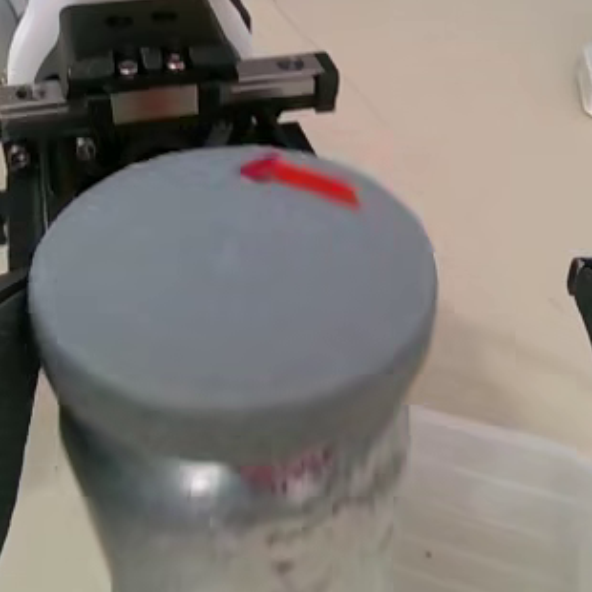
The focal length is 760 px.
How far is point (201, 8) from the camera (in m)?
0.169
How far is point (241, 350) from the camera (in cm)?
7.9
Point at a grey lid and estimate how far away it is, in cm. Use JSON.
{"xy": [230, 317], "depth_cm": 8.3}
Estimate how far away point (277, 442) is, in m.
0.076
